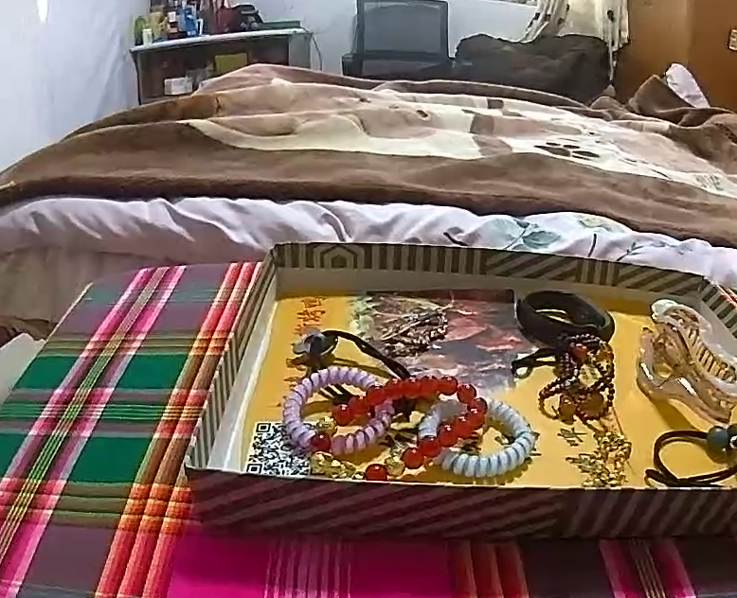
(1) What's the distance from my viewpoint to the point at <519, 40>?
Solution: Approx. 260.5 cm
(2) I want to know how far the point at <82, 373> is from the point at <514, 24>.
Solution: Approx. 284.2 cm
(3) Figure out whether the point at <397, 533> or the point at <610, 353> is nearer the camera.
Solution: The point at <397, 533>
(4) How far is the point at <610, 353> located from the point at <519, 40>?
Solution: Approx. 272.8 cm
